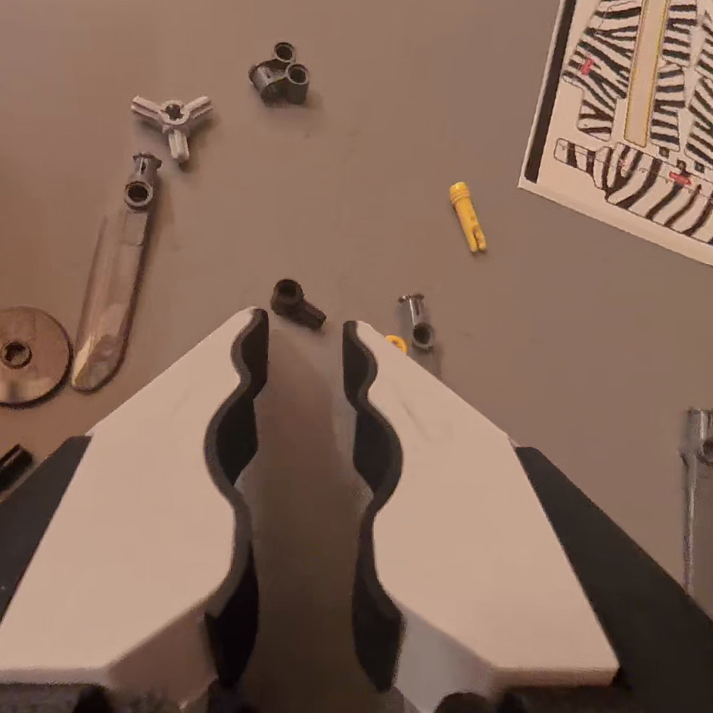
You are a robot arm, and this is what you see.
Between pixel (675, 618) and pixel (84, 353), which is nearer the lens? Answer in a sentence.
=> Pixel (675, 618) is closest.
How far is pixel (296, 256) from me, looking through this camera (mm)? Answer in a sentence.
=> Pixel (296, 256) sits about 168 mm away.
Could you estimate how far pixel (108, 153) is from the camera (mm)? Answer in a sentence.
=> That's 161 mm.
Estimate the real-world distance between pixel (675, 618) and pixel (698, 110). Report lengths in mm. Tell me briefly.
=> Roughly 211 mm in a straight line.
